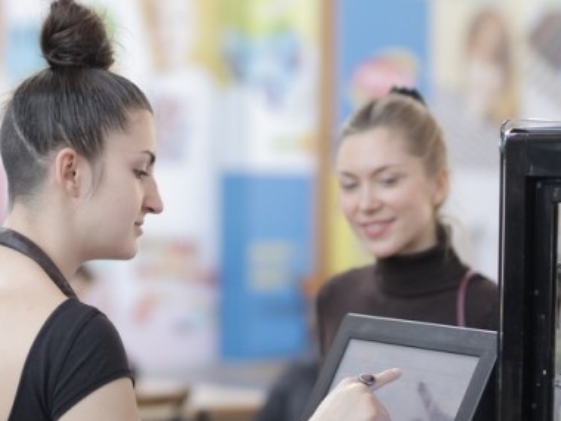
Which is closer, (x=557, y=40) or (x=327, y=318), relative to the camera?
(x=327, y=318)

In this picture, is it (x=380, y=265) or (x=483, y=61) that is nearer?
(x=380, y=265)

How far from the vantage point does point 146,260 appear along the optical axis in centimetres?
945

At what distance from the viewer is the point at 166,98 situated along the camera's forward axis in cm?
957

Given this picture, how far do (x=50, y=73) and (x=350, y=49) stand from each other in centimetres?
803

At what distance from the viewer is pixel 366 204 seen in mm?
3559

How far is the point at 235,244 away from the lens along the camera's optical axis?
980 centimetres

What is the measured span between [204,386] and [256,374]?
0.70 m

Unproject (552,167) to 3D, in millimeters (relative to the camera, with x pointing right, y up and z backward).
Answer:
(372, 58, -2296)

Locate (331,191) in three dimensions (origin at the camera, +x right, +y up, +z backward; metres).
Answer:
(0.31, 0.12, -10.19)

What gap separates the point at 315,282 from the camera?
1006 centimetres

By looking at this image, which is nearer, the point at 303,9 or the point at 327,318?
the point at 327,318

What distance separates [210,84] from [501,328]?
7.49 metres

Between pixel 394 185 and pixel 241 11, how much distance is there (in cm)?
644

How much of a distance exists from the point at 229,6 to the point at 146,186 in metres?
7.62

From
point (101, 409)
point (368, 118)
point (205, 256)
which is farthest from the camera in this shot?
point (205, 256)

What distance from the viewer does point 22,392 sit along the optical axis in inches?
83.5

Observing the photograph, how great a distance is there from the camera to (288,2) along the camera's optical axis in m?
9.97

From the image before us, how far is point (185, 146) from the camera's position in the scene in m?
9.65

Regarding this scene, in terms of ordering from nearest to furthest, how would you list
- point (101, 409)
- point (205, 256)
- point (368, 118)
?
point (101, 409) < point (368, 118) < point (205, 256)

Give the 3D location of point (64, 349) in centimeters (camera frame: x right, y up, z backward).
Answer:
(-27, -18, -210)

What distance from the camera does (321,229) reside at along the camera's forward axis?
1015cm

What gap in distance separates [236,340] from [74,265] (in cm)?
751
